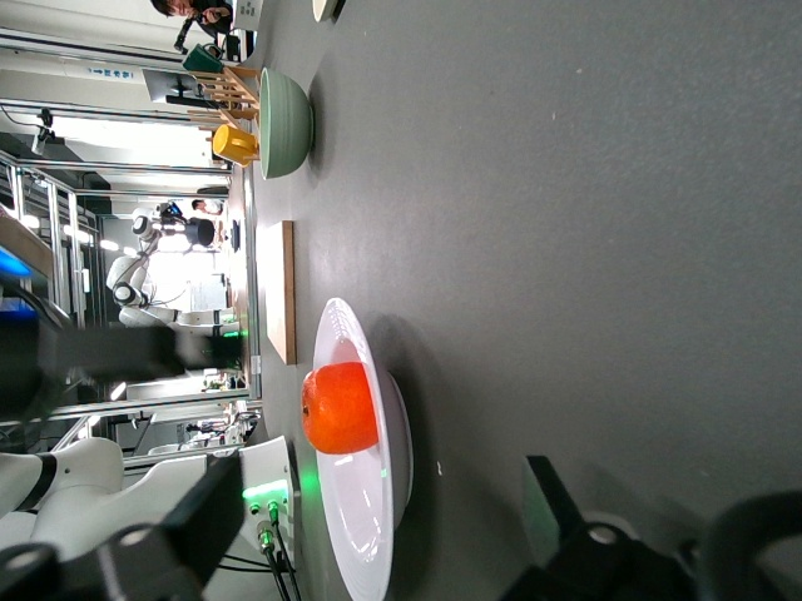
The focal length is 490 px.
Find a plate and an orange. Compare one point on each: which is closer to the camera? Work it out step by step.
Plate: at (366, 485), depth ≈ 38.2 cm
Orange: at (338, 416), depth ≈ 33.0 cm
Comparison: 33.0 < 38.2
Closer: orange
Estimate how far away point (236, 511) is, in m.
0.146
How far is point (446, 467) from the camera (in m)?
0.278
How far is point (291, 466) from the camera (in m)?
0.854
